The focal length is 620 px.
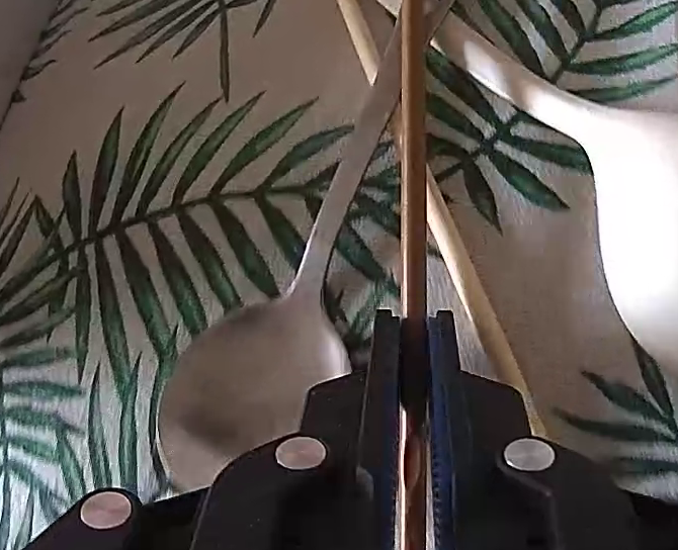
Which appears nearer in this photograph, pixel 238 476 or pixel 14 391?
pixel 238 476

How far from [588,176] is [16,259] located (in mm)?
171

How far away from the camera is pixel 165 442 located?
0.458 ft

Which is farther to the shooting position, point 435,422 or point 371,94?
point 371,94

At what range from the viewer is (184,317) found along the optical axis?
0.158 m

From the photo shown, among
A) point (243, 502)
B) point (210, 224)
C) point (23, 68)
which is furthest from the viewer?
point (23, 68)

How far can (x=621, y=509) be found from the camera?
0.230ft

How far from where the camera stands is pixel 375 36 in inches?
6.44

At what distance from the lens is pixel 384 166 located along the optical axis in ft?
0.498

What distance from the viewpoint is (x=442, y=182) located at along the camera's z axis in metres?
0.146

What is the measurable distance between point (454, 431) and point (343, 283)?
0.063 metres

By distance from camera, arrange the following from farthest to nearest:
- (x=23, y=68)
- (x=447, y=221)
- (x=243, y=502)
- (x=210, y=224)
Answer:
(x=23, y=68), (x=210, y=224), (x=447, y=221), (x=243, y=502)

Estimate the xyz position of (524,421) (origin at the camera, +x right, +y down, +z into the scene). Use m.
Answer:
(0.029, 0.024, 0.094)

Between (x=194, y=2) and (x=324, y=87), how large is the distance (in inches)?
2.60

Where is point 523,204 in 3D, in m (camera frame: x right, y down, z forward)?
(0.042, -0.016, 0.138)

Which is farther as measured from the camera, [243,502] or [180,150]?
[180,150]

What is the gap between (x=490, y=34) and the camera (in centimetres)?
15.3

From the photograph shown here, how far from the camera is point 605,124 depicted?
118mm

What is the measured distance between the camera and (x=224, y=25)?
7.16 inches

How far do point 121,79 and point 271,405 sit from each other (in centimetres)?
12.0

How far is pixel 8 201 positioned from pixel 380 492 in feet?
0.565

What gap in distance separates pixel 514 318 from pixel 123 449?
0.104 meters

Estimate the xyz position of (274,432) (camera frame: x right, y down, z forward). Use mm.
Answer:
(-15, 36, 138)
